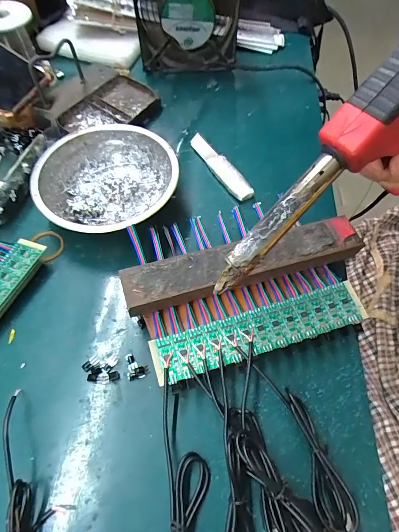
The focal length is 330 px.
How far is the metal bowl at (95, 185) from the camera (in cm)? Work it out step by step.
Edge pixels: (30, 179), (179, 179)
Physical size ≈ 14.1 cm
Apparent size = 179 − 30 = 149 px
Depth = focal length × physical size ÷ apparent size = 330 × 14.1 ÷ 149 = 31.2 cm
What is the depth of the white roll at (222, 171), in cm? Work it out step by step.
Edge pixels: (193, 136), (250, 199)
Physical size ≈ 8.9 cm
Apparent size = √((250 − 193)² + (199 − 136)²) = 85 px
Depth = focal length × physical size ÷ apparent size = 330 × 8.9 ÷ 85 = 34.6 cm
